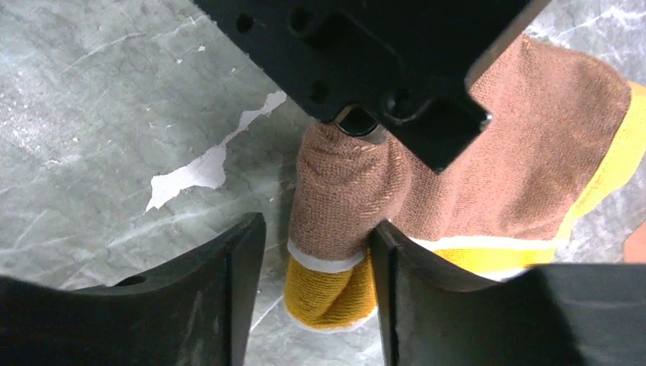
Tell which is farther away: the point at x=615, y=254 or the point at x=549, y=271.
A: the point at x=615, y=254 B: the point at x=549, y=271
A: the point at x=615, y=254
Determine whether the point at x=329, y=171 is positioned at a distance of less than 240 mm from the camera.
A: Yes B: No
A: Yes
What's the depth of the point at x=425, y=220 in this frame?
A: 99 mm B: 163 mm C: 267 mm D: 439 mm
B: 163 mm
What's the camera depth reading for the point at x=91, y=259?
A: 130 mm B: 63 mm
A: 130 mm
